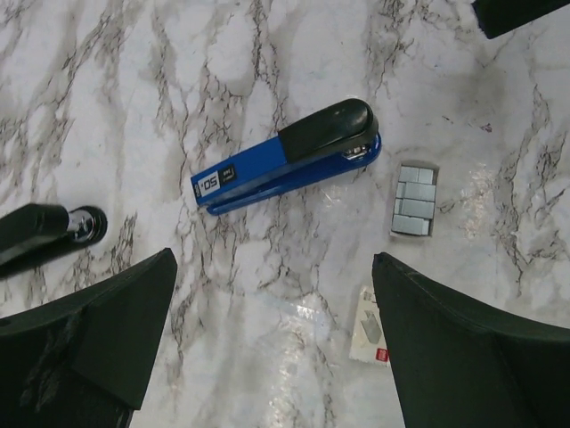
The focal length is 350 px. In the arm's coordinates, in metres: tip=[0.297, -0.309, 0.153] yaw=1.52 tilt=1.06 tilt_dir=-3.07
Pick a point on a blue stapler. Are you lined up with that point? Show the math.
Blue stapler: pixel (335, 142)
Going straight down, the gripper lands at: (315, 270)
Offset right in the picture ≈ 0.023 m
Offset up in the picture ≈ 0.081 m
Picture right, in the arm's axes = (cos(yaw), sin(yaw)) = (cos(1.52), sin(1.52)) = (0.051, 0.999)
Picture up, in the arm's axes = (-sin(yaw), cos(yaw)) = (-0.999, 0.051)
Move = offset right × picture right + offset up × picture up = 0.023 × (0.051, 0.999) + 0.081 × (-0.999, 0.051) = (-0.080, 0.027) m
New position = tip + move = (0.297, -0.309) + (-0.080, 0.027) = (0.217, -0.282) m
Distance to move = √((-0.080)² + 0.027²) = 0.084 m
Lined up (within 0.02 m)? 0.084 ≥ 0.02, so no
